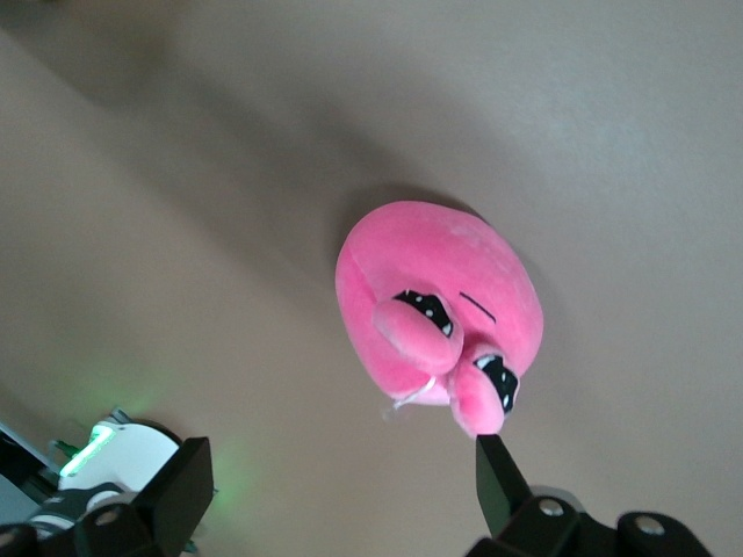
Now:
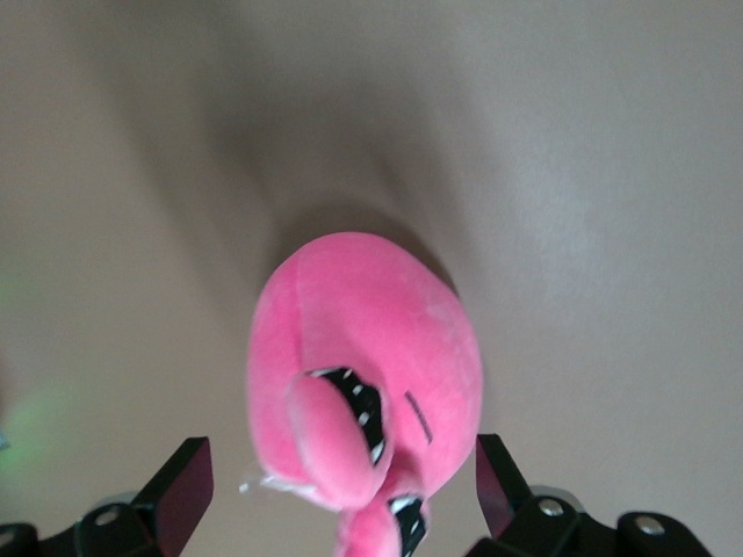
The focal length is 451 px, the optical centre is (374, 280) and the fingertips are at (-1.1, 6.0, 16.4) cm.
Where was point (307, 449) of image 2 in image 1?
[396, 340]
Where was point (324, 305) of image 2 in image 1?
[377, 262]
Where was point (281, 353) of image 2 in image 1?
[364, 307]
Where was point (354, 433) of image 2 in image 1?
[424, 320]
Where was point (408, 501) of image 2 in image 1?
[489, 359]
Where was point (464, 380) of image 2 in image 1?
[502, 268]
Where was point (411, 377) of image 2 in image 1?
[458, 280]
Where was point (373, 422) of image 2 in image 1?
[438, 314]
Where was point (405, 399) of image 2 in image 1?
[461, 297]
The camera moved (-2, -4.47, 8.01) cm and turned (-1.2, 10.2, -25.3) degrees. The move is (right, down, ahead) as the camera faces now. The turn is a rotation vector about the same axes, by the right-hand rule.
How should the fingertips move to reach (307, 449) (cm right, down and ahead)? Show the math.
Match in image 1: (396, 340)
Lens distortion: small
Corrected for the turn = (396, 340) rotated by (1.2, -10.2, 25.3) degrees = (292, 317)
Disparity in y = 317 - 449 = -132 px
Pixels from centre = 317 - 280 = 37 px
Depth = (focal length * move down - pixels from centre * move ahead) / disparity = (451 * (-4.47) - 37 * 8.01) / (-132) = (-2015.97 - 296.37) / (-132) = -2312.34 / (-132) = 17.5 cm
Right of the camera = (x - centre x) * depth / focal length = (307 - 374) * 17.5 / 451 = -2.6 cm
Down from the camera = (y - centre y) * depth / focal length = (449 - 280) * 17.5 / 451 = 6.6 cm
Offset = (right, down, depth) - fingertips = (-2.6, 6.6, 17.5) - (-1.1, 6.0, 16.4) = (-1.5, 0.6, 1.1) cm
Would closing now pinch that exact spot? maybe
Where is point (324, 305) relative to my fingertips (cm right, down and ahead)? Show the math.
Match in image 1: (377, 262)
Lens distortion: small
Corrected for the turn = (377, 262) rotated by (1.2, -10.2, 25.3) degrees = (308, 238)
Disparity in y = 238 - 305 = -67 px
Pixels from centre = 238 - 280 = -42 px
Depth = (focal length * move down - pixels from centre * move ahead) / disparity = (451 * (-4.47) - (-42) * 8.01) / (-67) = (-2015.97 - (-336.42)) / (-67) = -1679.55 / (-67) = 25.1 cm
Right of the camera = (x - centre x) * depth / focal length = (324 - 374) * 25.1 / 451 = -2.8 cm
Down from the camera = (y - centre y) * depth / focal length = (305 - 280) * 25.1 / 451 = 1.4 cm
Offset = (right, down, depth) - fingertips = (-2.8, 1.4, 25.1) - (-1.1, 6.0, 16.4) = (-1.7, -4.6, 8.7) cm
Would closing now pinch that exact spot? no
